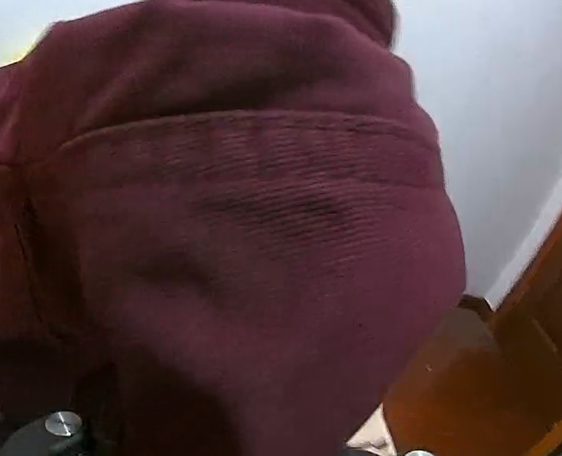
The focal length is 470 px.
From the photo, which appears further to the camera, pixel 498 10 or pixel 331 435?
pixel 498 10

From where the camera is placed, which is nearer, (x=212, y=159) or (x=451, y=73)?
(x=212, y=159)

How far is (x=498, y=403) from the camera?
1626 mm

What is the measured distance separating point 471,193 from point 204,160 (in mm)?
1985

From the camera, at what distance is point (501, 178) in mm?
1871

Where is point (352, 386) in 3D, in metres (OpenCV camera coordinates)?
(0.012, 0.024, 0.068)

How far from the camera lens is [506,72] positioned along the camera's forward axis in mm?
1603

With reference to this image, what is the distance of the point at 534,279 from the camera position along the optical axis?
1.999 meters

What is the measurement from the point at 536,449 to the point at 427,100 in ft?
3.873

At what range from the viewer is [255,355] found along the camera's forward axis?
0.207 ft

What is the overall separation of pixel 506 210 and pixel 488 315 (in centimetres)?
55.7

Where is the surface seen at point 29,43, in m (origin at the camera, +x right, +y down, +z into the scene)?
(-0.713, -0.548, 1.154)

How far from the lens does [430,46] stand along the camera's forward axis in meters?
1.475

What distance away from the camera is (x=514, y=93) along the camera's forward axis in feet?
5.448

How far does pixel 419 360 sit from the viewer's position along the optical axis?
5.409 feet

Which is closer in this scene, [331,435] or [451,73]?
[331,435]

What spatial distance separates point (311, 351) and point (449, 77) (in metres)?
1.706

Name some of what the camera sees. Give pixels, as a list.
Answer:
- maroon garment (188, 198)
